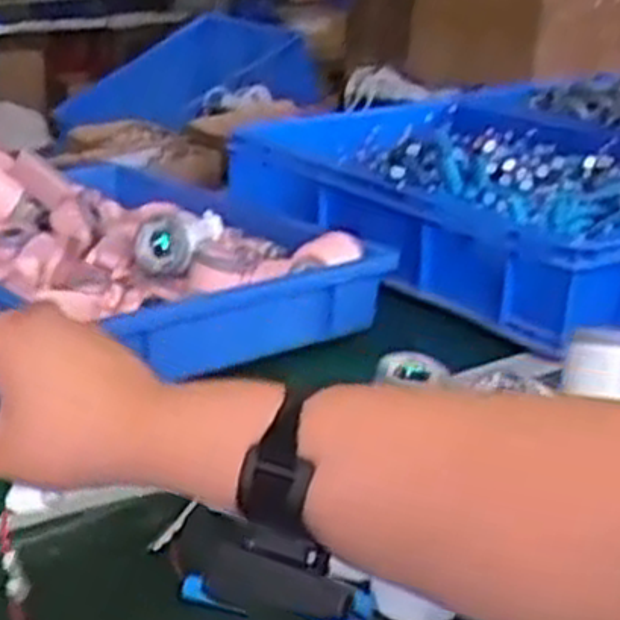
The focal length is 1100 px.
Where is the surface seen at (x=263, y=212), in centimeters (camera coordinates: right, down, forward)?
(-5.3, -10.8, 124.4)

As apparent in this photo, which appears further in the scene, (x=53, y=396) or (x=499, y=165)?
(x=499, y=165)

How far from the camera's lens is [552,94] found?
1585 mm

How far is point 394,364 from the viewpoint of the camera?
36.19 inches

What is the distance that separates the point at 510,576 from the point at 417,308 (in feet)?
2.34

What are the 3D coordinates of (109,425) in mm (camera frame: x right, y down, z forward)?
(-98, 56, 530)

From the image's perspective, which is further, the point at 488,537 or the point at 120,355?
the point at 120,355

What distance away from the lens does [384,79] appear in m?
1.92

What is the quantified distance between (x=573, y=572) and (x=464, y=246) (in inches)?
27.43

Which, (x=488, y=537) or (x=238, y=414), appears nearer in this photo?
(x=488, y=537)

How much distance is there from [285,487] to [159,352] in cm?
43.8

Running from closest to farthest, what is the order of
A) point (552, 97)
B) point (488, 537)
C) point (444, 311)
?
point (488, 537), point (444, 311), point (552, 97)

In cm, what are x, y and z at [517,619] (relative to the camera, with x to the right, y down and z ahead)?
(8.5, 12.8, 45.9)

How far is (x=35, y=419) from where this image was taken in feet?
1.77

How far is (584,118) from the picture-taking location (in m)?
1.48

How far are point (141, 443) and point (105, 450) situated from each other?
0.02 metres

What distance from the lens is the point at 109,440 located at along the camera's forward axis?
530mm

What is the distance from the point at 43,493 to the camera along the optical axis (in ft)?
1.84

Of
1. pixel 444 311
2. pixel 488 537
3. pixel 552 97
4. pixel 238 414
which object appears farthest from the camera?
pixel 552 97

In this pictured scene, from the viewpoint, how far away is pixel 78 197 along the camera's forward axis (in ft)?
4.09

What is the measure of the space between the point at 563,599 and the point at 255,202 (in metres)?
0.87

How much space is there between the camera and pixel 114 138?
1682mm

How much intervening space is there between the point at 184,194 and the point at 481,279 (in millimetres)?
411
